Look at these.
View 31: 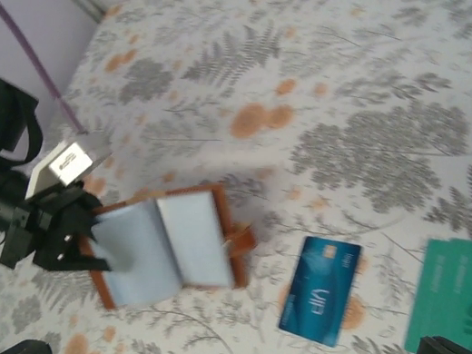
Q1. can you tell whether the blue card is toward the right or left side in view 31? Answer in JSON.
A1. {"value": "right"}

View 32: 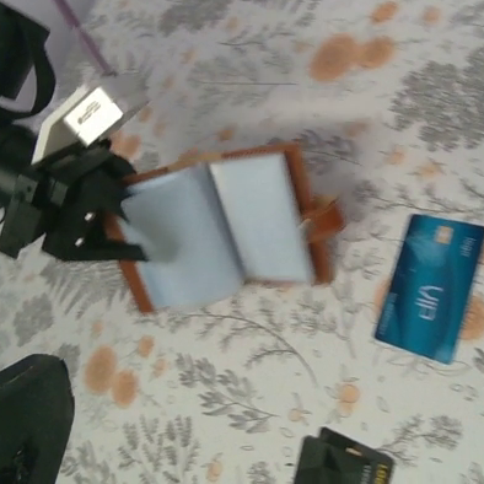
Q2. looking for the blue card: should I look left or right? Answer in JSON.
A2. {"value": "right"}

